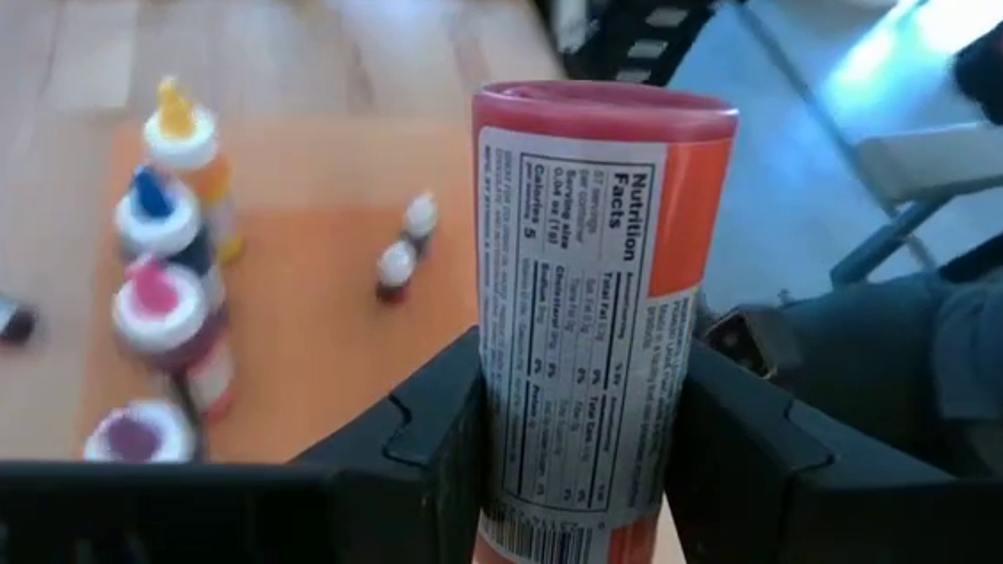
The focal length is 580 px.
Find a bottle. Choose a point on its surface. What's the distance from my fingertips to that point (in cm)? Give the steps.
Where the fingertips would meet: at (551, 350), depth ≈ 11.0 cm
Bottle: at (166, 322), depth ≈ 20.2 cm
Forward = object depth - fingertip depth = 20.2 - 11.0 = 9.2 cm
Right of the fingertips ≈ -12.7 cm
Down from the fingertips ≈ 0.7 cm
Distance = sqrt(forward^2 + right^2 + down^2) = sqrt(9.2^2 + (-12.7)^2 + 0.7^2) = 15.7 cm
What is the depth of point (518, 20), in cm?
54.0
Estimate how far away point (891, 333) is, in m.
0.697
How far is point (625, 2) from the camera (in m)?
0.628
